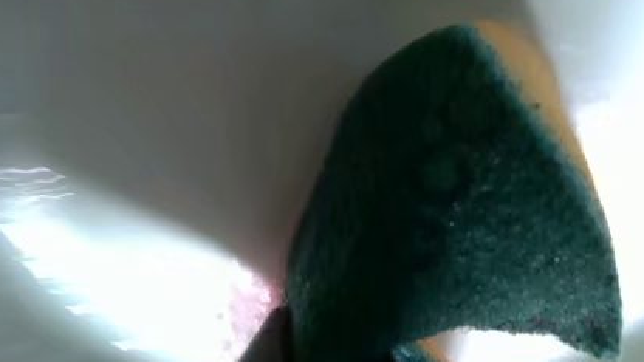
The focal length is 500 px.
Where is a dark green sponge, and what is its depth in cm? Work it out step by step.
Pixel: (452, 235)
Edges: (434, 32), (455, 327)
Span in the image = √((455 − 434)² + (327 − 32)²) = 296 px
True span ≈ 4.9 cm
Distance from the camera = focal length × true span / span in the image = 500 × 4.9 / 296 = 8.3 cm
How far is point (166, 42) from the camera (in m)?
0.070
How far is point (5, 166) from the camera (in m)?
0.076
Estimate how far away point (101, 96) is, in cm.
7.3
